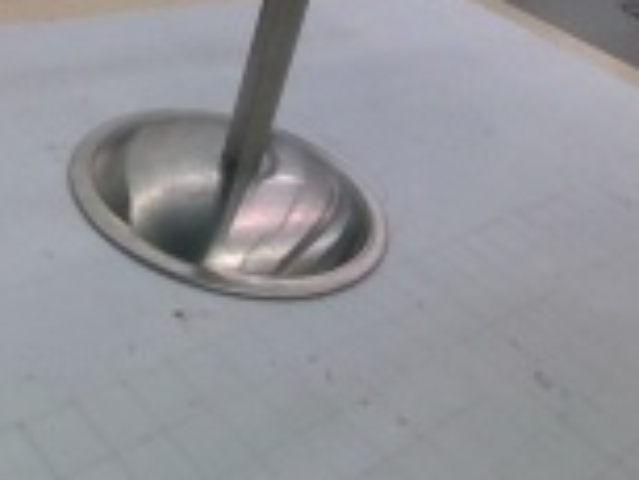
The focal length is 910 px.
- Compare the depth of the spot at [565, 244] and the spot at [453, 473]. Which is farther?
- the spot at [565, 244]
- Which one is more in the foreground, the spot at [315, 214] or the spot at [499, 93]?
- the spot at [315, 214]
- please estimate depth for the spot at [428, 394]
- 0.351 m
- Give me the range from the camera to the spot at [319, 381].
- 0.339 m
